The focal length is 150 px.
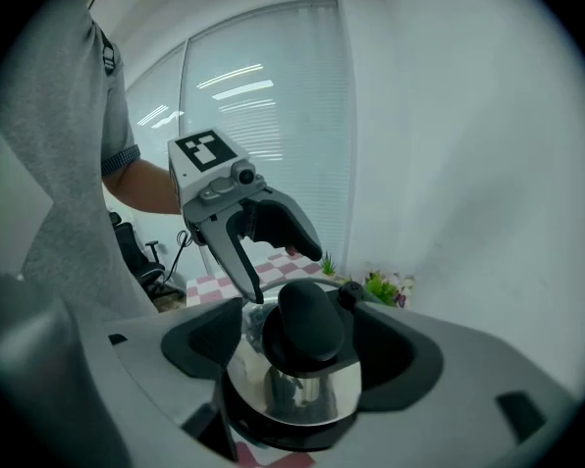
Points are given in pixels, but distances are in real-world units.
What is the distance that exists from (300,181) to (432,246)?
0.643 metres

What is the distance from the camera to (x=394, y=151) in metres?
0.549

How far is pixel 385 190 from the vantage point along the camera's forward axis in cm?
62.7

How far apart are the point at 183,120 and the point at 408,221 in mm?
1461

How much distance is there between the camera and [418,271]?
495 millimetres

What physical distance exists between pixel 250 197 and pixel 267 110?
29.05 inches

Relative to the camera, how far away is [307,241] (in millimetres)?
159

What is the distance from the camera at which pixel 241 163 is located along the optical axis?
15.7 cm

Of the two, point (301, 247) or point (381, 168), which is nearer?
point (301, 247)

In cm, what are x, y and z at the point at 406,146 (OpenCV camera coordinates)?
(52.5, -40.2, 52.2)

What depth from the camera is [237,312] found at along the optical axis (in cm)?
7.8

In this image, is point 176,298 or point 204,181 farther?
point 176,298

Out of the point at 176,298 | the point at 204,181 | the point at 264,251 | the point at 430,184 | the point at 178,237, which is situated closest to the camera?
the point at 204,181

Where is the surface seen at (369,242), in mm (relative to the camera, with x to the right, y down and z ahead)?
(412, 49, 744)

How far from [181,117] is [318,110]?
0.896 meters

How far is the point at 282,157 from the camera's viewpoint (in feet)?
2.303

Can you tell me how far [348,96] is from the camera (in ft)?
1.685

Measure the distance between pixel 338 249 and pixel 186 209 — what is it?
0.799 metres

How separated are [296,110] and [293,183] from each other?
0.369 metres

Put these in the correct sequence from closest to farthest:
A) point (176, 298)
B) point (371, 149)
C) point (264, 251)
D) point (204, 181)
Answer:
1. point (204, 181)
2. point (371, 149)
3. point (264, 251)
4. point (176, 298)

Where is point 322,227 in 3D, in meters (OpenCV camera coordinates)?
(0.163, -0.037, 0.800)

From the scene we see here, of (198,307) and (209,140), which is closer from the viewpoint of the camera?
(198,307)

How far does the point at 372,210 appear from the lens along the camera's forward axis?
2.225 ft
